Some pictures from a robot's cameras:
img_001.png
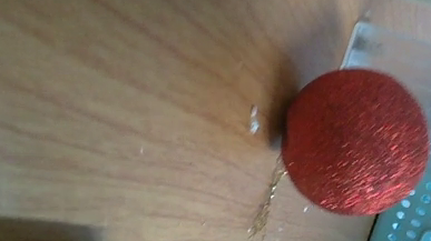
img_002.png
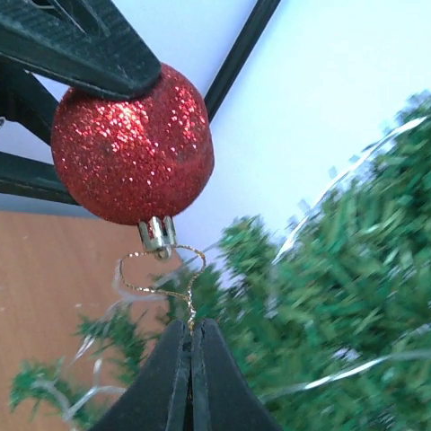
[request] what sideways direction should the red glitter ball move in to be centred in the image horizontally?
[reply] right
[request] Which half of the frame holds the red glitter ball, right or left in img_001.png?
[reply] right
